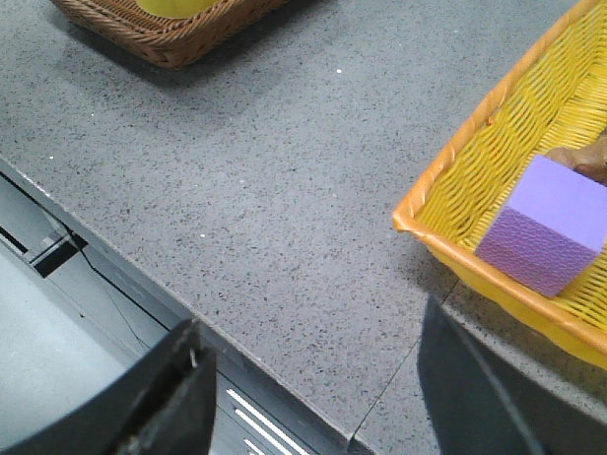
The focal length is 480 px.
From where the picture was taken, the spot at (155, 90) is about 19.1 inches away.
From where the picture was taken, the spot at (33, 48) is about 20.5 inches away.
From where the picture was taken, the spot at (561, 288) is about 12.7 inches away.
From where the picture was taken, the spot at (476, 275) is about 11.2 inches away.
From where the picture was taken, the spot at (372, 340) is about 13.2 inches away.
